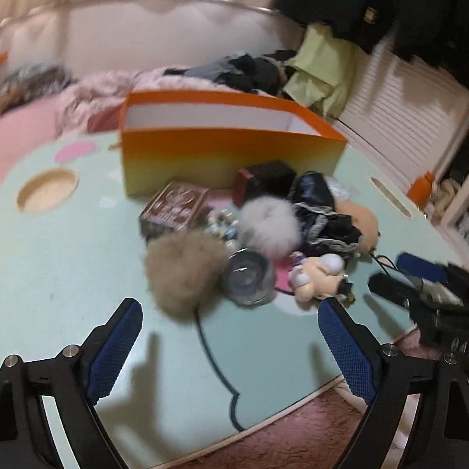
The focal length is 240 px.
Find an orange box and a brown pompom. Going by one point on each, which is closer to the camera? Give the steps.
Orange box: pixel (196, 137), depth ≈ 18.2 cm
Brown pompom: pixel (184, 264), depth ≈ 13.3 cm
Comparison: 13.3 < 18.2
Answer: brown pompom
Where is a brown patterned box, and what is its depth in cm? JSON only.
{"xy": [173, 209], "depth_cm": 17.5}
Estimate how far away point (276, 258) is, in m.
0.169
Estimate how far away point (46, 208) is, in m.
0.177
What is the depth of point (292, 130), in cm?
32.8
